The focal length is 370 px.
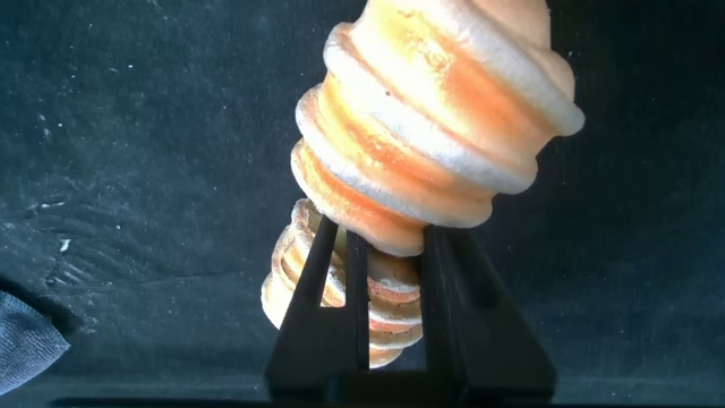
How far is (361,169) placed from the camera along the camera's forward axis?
8.5 cm

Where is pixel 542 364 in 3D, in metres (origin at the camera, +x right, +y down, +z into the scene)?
(0.035, 0.030, 0.071)

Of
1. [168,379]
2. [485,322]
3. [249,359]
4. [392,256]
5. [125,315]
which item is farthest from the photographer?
[168,379]

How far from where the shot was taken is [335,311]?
82 millimetres

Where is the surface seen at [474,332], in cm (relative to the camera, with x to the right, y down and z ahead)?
(2.3, 2.6, 7.5)

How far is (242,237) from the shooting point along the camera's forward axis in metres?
0.14

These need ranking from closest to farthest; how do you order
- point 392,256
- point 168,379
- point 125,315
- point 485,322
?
point 485,322
point 392,256
point 125,315
point 168,379

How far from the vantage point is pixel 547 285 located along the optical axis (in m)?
0.15

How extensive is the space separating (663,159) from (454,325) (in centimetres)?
8.3

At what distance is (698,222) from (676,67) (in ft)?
0.20

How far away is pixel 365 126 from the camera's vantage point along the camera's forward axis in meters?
0.08

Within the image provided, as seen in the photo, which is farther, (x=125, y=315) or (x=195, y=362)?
(x=195, y=362)

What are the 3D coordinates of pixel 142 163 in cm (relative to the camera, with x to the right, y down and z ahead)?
(-7.3, -1.5, 12.3)

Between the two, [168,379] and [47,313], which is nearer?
[47,313]

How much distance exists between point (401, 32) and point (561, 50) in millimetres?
42

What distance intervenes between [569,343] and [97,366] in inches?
11.65

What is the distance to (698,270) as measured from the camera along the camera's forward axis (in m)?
0.13

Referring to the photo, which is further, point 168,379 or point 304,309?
point 168,379

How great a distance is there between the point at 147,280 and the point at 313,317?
12.9 centimetres

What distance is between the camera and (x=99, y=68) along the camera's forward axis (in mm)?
101

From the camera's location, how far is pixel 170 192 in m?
0.13

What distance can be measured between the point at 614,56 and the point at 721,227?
0.08m

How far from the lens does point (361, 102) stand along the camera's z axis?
81 millimetres
